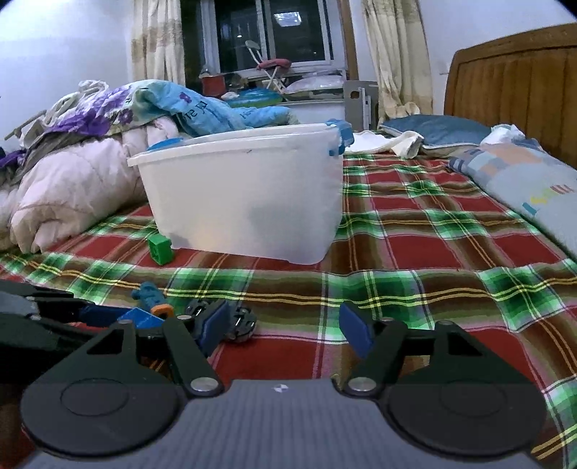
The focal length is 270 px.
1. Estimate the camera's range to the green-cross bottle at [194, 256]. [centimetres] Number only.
Not in this picture
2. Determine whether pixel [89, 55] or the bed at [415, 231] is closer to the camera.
bed at [415, 231]
